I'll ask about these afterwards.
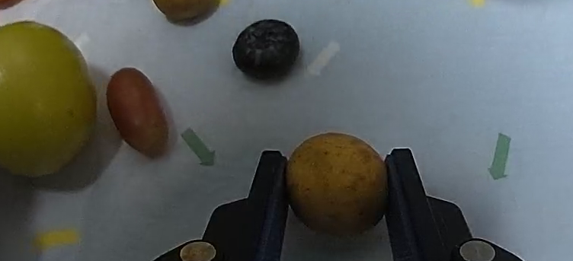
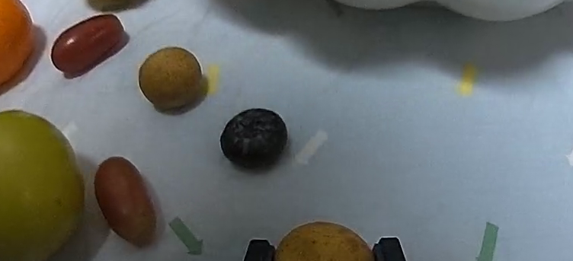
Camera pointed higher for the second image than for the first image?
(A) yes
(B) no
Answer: (A)
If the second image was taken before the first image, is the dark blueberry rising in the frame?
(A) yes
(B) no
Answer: (A)
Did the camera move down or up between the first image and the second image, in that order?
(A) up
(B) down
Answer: (A)
